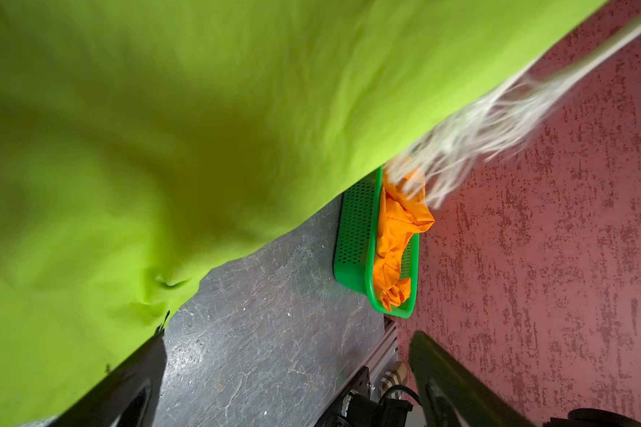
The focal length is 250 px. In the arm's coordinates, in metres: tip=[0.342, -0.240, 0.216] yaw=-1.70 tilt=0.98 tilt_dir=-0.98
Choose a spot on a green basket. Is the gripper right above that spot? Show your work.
Green basket: pixel (354, 252)
Going straight down, the gripper lands at: (119, 284)
Offset right in the image: about 0.358 m
Offset up in the image: about 0.012 m
Image right, in the arm's axes = (cos(yaw), sin(yaw)) = (cos(-1.70), sin(-1.70)) = (-0.129, -0.992)
Image up, in the arm's axes = (-sin(yaw), cos(yaw)) = (0.992, -0.129)
Move = offset right * image right + offset up * image up = 0.358 * (-0.129, -0.992) + 0.012 * (0.992, -0.129) = (-0.034, -0.357) m
Goal = tip + move = (0.342, -0.240) + (-0.034, -0.357) = (0.308, -0.597) m
Distance to move = sqrt((-0.034)^2 + (-0.357)^2) = 0.359 m
Lined up (within 0.02 m)? 0.359 >= 0.02, so no
